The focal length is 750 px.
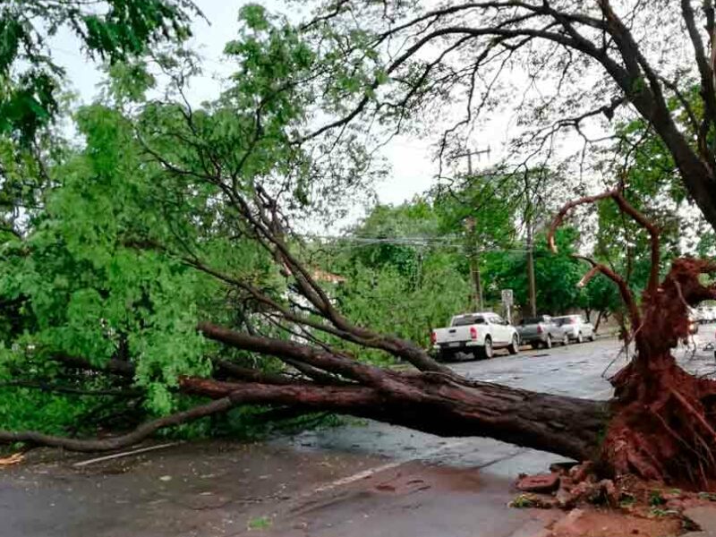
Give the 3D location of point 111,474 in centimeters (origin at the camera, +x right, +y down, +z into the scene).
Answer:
(-282, 236, 846)

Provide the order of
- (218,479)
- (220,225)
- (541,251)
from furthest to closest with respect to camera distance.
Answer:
(541,251) → (220,225) → (218,479)

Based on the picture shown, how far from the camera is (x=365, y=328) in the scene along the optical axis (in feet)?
35.3

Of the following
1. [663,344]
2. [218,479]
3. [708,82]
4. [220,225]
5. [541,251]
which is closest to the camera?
[663,344]

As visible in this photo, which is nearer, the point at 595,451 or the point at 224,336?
the point at 595,451

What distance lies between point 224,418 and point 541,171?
816 cm

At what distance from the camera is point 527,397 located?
8.46m

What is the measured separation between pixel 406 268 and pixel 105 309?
79.3 ft

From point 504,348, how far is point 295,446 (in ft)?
78.1

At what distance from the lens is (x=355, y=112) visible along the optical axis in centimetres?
1252

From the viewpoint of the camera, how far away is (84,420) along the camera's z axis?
32.5ft

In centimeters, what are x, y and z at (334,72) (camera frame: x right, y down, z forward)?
(-32, -258, 994)

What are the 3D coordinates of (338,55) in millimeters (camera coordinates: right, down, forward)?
(-252, -2759, 9771)

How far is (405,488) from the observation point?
767cm

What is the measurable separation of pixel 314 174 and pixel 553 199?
5.96 metres

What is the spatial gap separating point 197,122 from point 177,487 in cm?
416

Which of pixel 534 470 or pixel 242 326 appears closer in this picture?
pixel 534 470

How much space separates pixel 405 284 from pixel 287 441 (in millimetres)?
8549

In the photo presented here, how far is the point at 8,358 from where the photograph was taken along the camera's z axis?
949 cm

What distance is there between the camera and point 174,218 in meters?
9.07

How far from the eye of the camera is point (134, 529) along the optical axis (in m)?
6.22

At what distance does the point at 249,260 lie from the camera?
33.2 ft

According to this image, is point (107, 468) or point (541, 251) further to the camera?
point (541, 251)
